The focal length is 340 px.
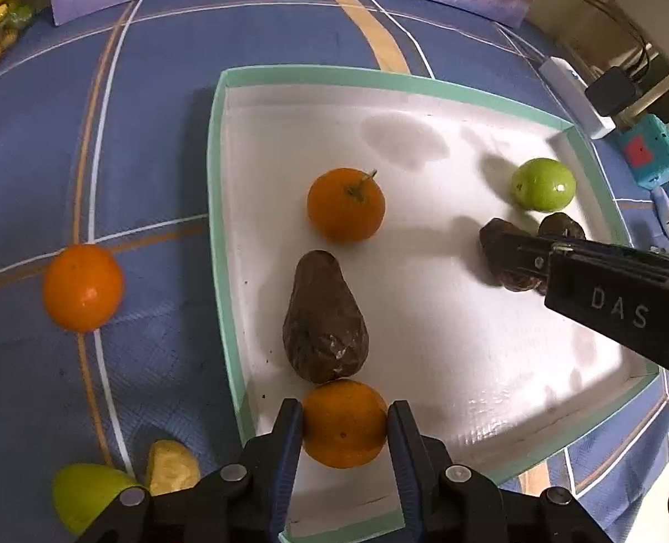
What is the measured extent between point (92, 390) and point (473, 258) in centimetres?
20.4

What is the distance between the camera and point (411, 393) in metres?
0.146

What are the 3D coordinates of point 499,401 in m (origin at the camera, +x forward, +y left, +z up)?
(0.156, -0.088, -0.066)

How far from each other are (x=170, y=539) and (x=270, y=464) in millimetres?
33

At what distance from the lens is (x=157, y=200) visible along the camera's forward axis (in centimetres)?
15.2

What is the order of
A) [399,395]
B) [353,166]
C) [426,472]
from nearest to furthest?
[426,472] < [399,395] < [353,166]

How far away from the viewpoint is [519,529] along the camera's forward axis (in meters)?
0.052

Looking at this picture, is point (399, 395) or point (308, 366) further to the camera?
point (399, 395)

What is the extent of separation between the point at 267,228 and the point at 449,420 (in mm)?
126

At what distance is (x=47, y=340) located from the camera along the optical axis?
11.7 cm

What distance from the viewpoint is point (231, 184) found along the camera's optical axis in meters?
0.161

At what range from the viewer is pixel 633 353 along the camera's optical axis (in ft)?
0.631

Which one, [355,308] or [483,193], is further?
[483,193]

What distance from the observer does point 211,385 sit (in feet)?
0.427

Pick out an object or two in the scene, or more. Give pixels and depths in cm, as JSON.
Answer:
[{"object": "green fruit", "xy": [542, 183], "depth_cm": 18.1}, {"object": "wrapped dark avocado", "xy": [561, 224], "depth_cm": 17.3}, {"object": "brown avocado", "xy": [325, 316], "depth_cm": 12.1}, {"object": "orange", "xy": [344, 425], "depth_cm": 10.6}]

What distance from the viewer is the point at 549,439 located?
5.60 inches

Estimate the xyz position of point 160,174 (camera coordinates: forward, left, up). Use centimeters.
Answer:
(15.7, 9.0, 5.3)

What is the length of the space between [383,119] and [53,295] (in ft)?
0.659
